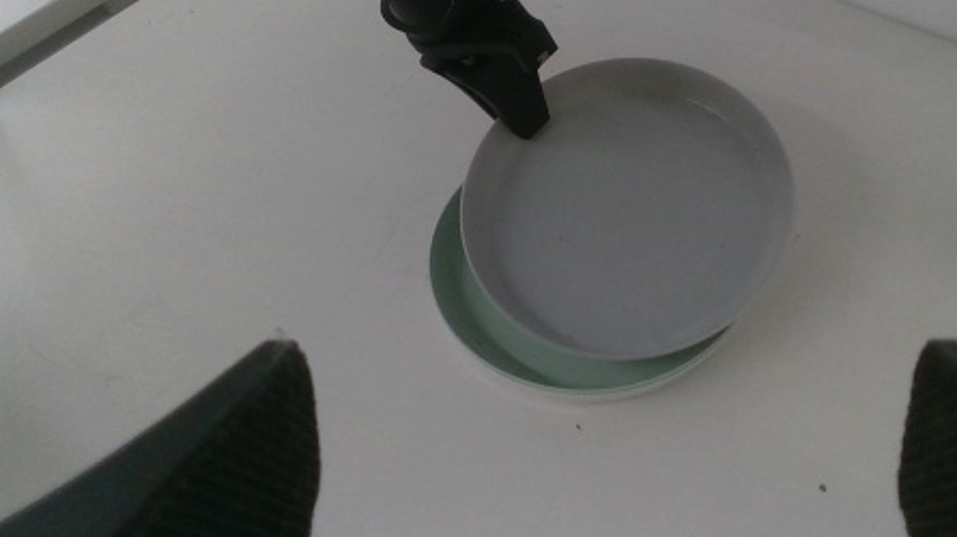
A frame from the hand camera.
(1) Sideways, where's the green bowl @ (x=515, y=355) compared to the fingertips in centimetres?
Solution: left: 3.2 cm
(2) Would the hand remain short of the green bowl @ (x=515, y=355) following a 90 cm forward move along its axis?
Solution: no
